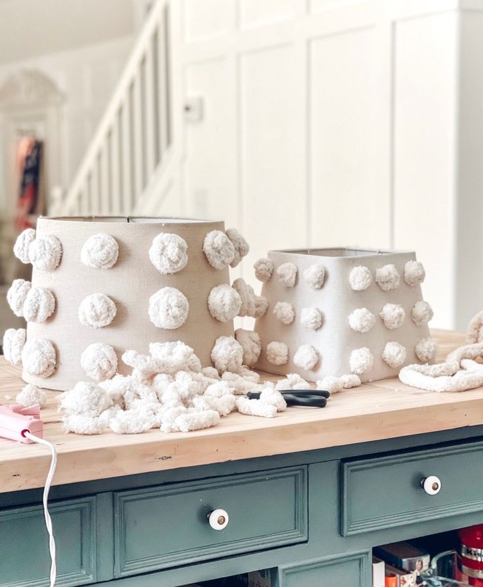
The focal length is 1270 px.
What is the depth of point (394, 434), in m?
1.821
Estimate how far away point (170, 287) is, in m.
1.914
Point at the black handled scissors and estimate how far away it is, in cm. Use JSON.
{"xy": [299, 397], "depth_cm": 185.1}
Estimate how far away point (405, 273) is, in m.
2.052
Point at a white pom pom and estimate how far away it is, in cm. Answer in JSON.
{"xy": [85, 399], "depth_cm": 172.8}
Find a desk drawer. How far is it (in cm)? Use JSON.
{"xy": [189, 511], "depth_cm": 172.6}
